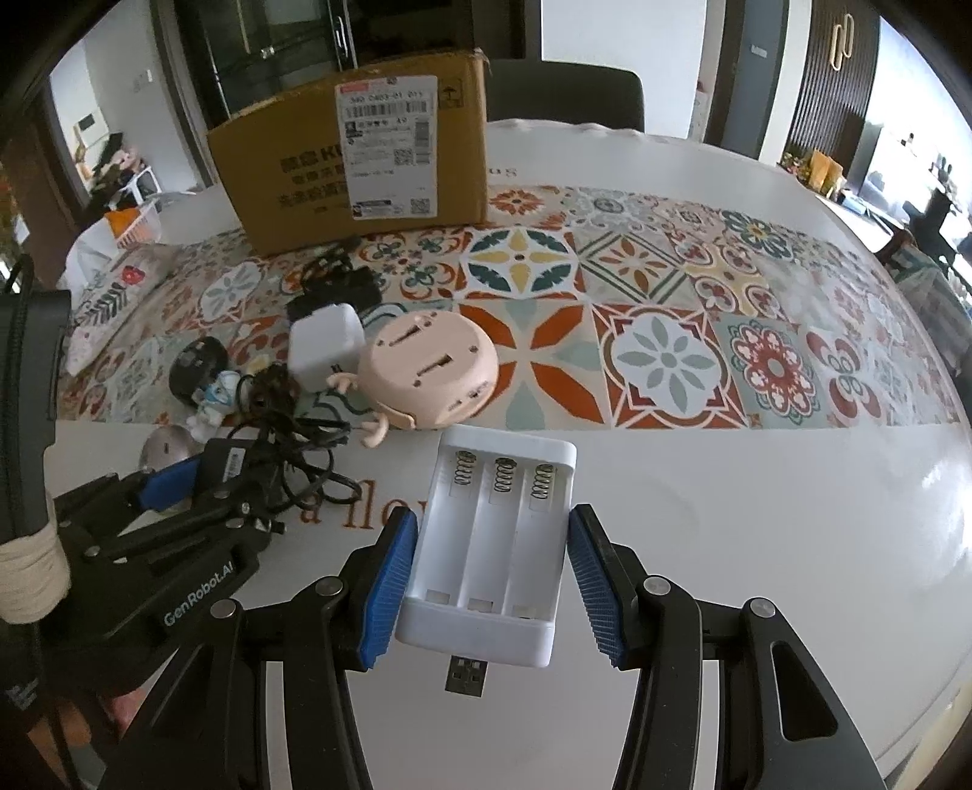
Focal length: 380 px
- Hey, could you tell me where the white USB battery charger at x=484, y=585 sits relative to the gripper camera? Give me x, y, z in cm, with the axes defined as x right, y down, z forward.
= [-0.2, 4.9, 10.2]
